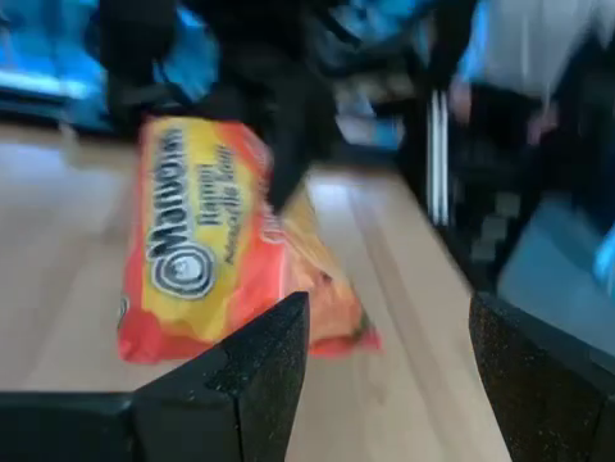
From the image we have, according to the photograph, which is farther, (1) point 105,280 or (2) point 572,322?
(2) point 572,322

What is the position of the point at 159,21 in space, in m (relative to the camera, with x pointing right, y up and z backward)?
(-0.151, 0.216, -0.444)

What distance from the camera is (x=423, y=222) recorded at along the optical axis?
493 mm

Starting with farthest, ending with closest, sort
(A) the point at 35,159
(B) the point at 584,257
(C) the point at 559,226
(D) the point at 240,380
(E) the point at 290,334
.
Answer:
(C) the point at 559,226, (B) the point at 584,257, (A) the point at 35,159, (E) the point at 290,334, (D) the point at 240,380

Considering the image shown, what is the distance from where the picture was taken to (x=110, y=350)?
0.272 m

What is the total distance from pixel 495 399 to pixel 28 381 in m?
0.258

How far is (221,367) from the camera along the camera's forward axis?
6.7cm

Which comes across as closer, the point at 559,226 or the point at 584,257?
the point at 584,257

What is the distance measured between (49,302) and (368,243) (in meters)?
0.275

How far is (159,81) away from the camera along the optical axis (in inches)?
19.53

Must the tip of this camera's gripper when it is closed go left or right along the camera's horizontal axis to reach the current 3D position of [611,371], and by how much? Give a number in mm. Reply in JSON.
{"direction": "right", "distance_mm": 26}

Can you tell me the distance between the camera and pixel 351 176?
563 millimetres

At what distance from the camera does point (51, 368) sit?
25.5 centimetres

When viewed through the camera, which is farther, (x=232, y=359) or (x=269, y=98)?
(x=269, y=98)

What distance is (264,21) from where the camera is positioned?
244mm

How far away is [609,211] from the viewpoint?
2.383 metres

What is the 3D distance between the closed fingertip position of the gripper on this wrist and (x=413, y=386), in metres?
0.206

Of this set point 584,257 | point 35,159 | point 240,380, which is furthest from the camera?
point 584,257

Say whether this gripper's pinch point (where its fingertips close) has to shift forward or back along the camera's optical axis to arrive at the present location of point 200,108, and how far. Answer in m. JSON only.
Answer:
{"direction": "forward", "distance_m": 0.153}

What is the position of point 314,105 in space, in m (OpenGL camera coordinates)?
(0.005, 0.074, -0.248)

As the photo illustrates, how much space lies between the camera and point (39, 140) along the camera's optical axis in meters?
0.481

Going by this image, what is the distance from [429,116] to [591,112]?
270 millimetres

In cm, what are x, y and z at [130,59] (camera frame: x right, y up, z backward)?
(-19.1, 18.5, -47.0)

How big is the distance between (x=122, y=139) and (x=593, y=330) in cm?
196.7

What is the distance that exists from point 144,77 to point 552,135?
584 mm

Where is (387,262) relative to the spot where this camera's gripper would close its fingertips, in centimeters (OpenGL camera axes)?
(5.9, -1.1, -29.9)

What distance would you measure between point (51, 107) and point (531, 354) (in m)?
0.578
